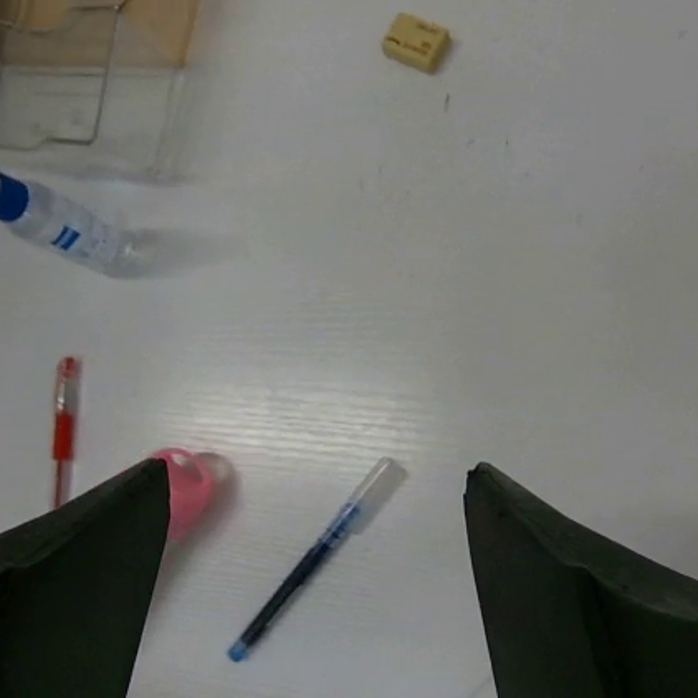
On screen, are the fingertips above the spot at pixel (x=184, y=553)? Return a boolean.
True
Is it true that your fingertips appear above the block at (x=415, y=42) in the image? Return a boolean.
False
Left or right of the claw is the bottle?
Left
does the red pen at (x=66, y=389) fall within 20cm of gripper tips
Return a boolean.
False
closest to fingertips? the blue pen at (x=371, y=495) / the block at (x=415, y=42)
The blue pen
